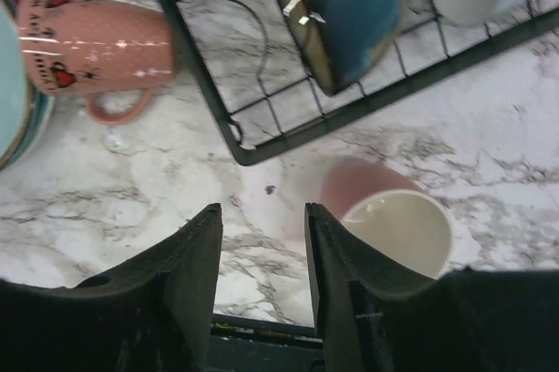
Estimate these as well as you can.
(1) how far forward along the approach axis is the pink mug near (89, 47) relative to the finger tips
1. 23.6 cm 2. 45.5 cm 3. 6.3 cm 4. 12.2 cm
Solution: 4
(2) Which way to the pink mug near (89, 47) from the tool tip, left or right?
1. left 2. right
Solution: 1
(3) Could you tell me how far to the left or right the plate near (7, 93) is from the fingers?
1. 18.8 cm left 2. 18.8 cm right
Solution: 1
(4) By how much should the gripper move forward to bring its tips level with the plate near (7, 93)?
1. 12.4 cm 2. 7.1 cm 3. 21.5 cm
Solution: 1
